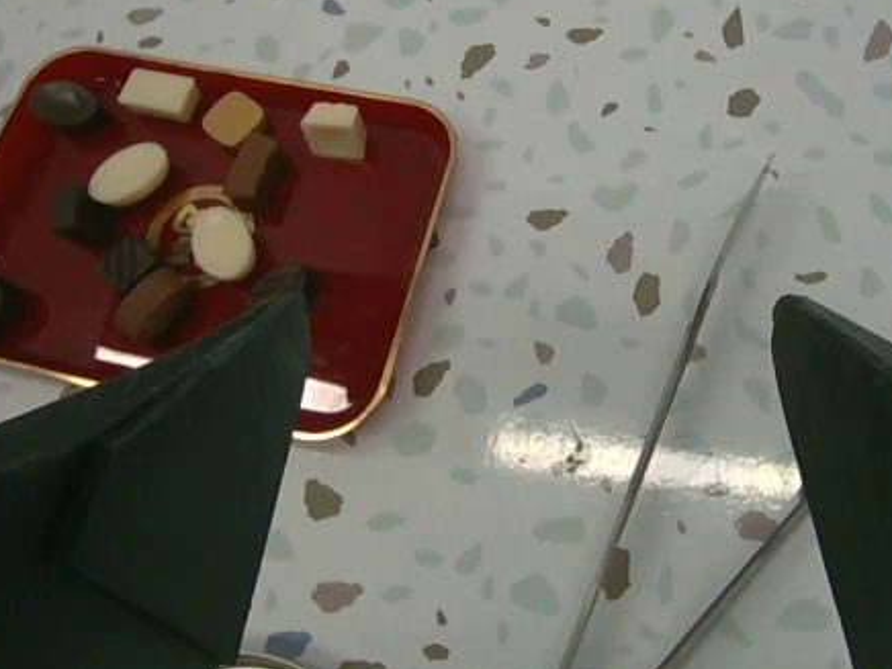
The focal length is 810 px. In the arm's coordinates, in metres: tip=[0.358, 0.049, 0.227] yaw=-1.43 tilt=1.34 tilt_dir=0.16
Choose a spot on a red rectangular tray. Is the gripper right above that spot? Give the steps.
Red rectangular tray: at (354, 221)
Where the gripper would land: (587, 485)
Offset right in the image ~ -0.111 m
Offset up in the image ~ 0.124 m
Image right, in the arm's axes = (cos(yaw), sin(yaw)) = (cos(-1.43), sin(-1.43)) = (0.140, -0.990)
Image up, in the arm's axes = (-sin(yaw), cos(yaw)) = (0.990, 0.140)
Move = offset right * image right + offset up * image up = -0.111 * (0.140, -0.990) + 0.124 * (0.990, 0.140) = (0.107, 0.127) m
New position = tip + move = (0.358, 0.049) + (0.107, 0.127) = (0.465, 0.176) m
Distance to move = sqrt(0.107**2 + 0.127**2) = 0.166 m
Lined up (within 0.02 m)? 0.166 >= 0.02, so no
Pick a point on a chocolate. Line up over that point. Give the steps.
Chocolate: at (82, 217)
Where the gripper would land: (587, 485)
Offset right in the image ~ -0.238 m
Offset up in the image ~ 0.121 m
Image right, in the arm's axes = (cos(yaw), sin(yaw)) = (cos(-1.43), sin(-1.43)) = (0.140, -0.990)
Image up, in the arm's axes = (-sin(yaw), cos(yaw)) = (0.990, 0.140)
Move = offset right * image right + offset up * image up = -0.238 * (0.140, -0.990) + 0.121 * (0.990, 0.140) = (0.086, 0.253) m
New position = tip + move = (0.358, 0.049) + (0.086, 0.253) = (0.444, 0.302) m
Distance to move = sqrt(0.086**2 + 0.253**2) = 0.267 m
Lined up already (within 0.02 m)? 0.267 >= 0.02, so no
